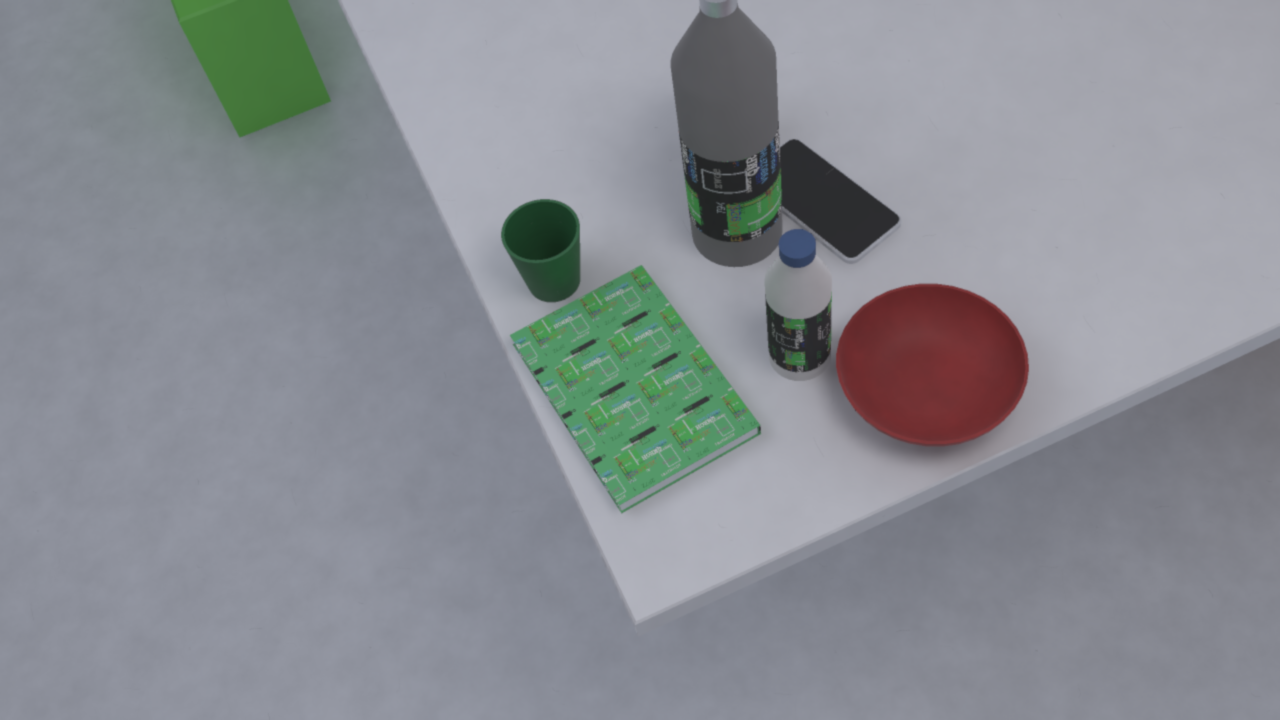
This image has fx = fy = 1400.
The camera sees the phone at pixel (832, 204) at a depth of 1.35 m.
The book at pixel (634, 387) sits 1.26 m from the camera.
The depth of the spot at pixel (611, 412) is 1.25 m.
